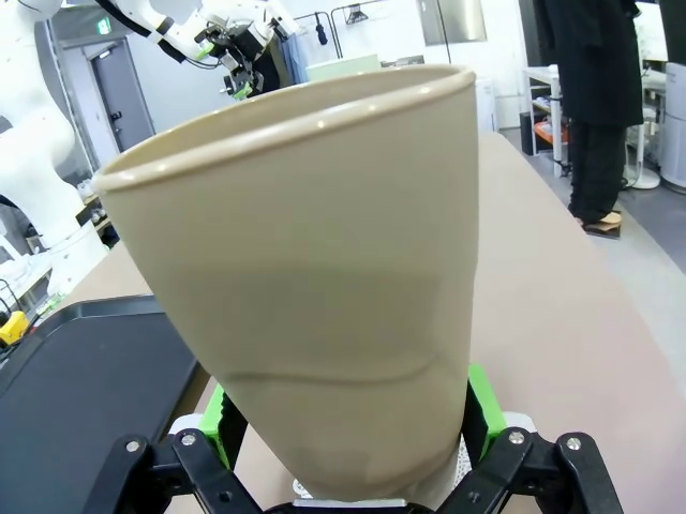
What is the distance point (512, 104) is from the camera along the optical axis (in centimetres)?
343.6

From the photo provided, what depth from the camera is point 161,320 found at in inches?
11.93

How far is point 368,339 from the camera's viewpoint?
2.68 inches

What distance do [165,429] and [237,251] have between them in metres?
0.19

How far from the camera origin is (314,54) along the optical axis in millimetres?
3272

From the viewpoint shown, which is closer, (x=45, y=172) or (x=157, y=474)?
(x=157, y=474)

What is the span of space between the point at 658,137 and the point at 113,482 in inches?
127.85

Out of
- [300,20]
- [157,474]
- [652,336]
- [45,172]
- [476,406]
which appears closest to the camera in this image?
[157,474]

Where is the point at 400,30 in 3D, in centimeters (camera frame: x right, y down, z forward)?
(47.1, -220.2, 313.5)

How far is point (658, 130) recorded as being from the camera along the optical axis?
2.06m

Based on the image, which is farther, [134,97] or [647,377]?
[134,97]

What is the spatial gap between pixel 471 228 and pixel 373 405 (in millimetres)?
41

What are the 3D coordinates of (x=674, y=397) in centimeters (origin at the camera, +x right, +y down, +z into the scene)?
(16.9, 6.8, 14.2)

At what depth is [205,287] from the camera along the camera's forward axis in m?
0.06

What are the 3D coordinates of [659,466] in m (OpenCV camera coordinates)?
(0.139, 0.089, 0.116)

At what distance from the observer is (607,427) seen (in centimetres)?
14.4

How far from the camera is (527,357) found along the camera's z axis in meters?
0.20

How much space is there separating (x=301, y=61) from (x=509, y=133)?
6.899 ft

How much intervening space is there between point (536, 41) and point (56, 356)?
4159 mm

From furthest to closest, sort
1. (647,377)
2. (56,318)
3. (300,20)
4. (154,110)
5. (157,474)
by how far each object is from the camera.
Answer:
(154,110) → (300,20) → (56,318) → (647,377) → (157,474)

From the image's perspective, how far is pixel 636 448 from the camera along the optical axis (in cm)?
12.9

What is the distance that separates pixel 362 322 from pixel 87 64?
5263mm

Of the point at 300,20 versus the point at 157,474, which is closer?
the point at 157,474
